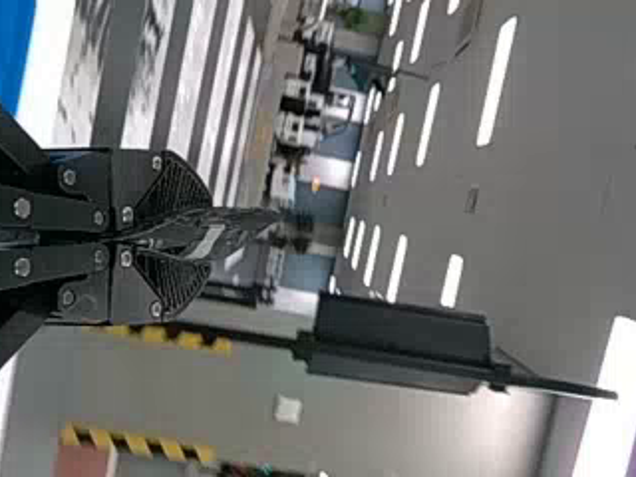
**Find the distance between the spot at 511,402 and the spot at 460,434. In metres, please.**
about 0.35 m

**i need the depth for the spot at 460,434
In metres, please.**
about 2.37 m

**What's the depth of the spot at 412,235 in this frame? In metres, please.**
about 6.34 m

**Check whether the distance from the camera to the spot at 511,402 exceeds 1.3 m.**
yes

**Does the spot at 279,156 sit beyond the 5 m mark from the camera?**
yes

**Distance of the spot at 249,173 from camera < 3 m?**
no

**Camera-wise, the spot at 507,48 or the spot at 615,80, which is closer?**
the spot at 615,80

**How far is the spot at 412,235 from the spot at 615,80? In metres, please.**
about 4.02 m

